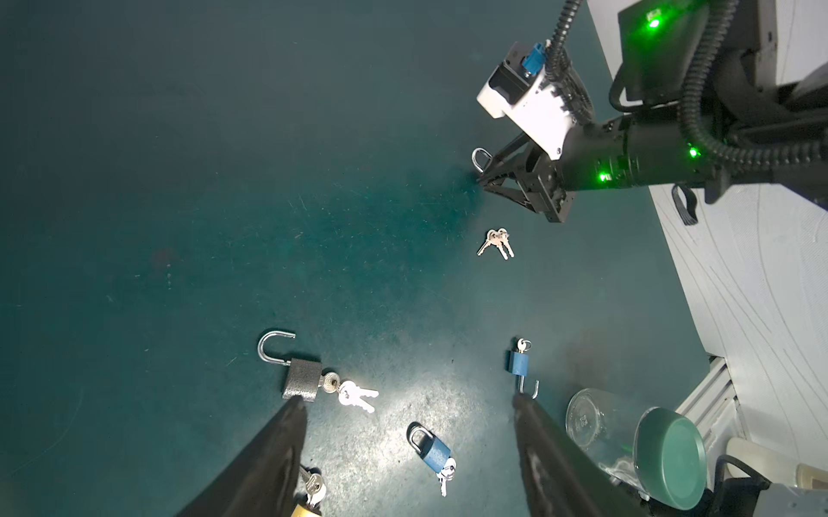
Prompt: Which is safer from a crop that removes the top part of the photo, the key at column 501, row 232 or the blue padlock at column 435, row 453?
Response: the blue padlock

Prompt: If this photo were mirrored horizontally, on which side of the key at column 501, row 232 would the gripper appear, right or left?
Response: right

